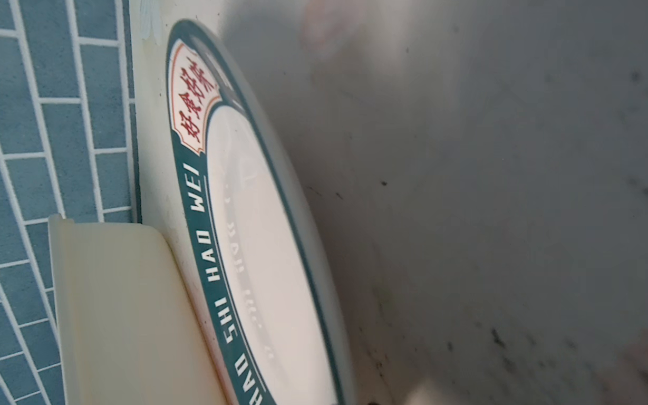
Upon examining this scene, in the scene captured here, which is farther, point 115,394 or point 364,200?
point 115,394

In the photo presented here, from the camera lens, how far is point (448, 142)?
0.081 metres

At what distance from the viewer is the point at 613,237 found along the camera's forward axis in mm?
56

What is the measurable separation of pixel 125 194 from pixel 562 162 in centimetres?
56.1

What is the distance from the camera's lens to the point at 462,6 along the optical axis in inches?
2.94

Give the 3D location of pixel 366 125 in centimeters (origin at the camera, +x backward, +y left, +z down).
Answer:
(-10.4, -1.3, -2.1)

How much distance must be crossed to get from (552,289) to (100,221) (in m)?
0.584

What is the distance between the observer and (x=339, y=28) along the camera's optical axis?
4.29 inches

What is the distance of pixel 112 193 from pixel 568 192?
0.560m

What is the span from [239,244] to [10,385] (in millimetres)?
707

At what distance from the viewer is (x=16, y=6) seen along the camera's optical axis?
0.355 metres

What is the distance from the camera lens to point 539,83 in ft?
0.208

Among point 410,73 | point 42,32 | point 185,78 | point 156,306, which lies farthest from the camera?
point 42,32

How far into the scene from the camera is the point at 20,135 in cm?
41.7

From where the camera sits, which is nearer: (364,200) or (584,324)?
(584,324)

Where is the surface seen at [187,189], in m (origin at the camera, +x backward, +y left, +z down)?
(-0.213, 0.078, -0.006)

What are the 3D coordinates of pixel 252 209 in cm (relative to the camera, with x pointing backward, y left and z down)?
(-16.6, 3.2, 0.3)

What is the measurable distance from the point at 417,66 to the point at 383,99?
0.014m

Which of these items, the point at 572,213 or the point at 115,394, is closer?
the point at 572,213

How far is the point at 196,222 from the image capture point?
0.707 ft

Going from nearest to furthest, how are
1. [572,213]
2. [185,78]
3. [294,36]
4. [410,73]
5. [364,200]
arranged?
1. [572,213]
2. [410,73]
3. [364,200]
4. [294,36]
5. [185,78]

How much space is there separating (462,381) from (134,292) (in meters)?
0.300

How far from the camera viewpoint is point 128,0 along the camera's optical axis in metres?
0.373
